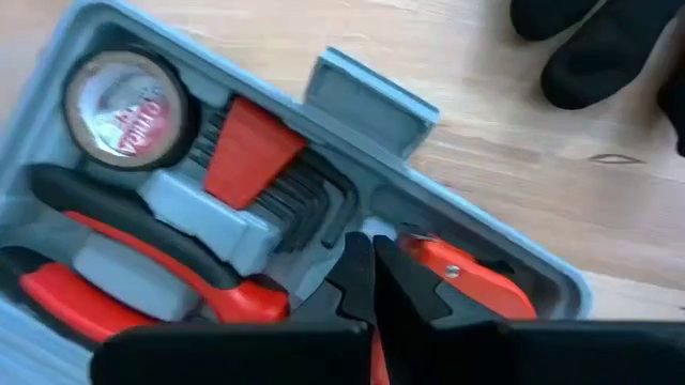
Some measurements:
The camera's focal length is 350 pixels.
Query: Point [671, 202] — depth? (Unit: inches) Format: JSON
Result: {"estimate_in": 5.6}
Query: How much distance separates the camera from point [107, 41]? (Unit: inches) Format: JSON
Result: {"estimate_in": 4.8}
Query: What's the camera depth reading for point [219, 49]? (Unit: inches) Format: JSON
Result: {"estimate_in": 5.5}
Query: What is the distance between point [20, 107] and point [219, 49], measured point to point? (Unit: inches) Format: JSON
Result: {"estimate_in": 2.8}
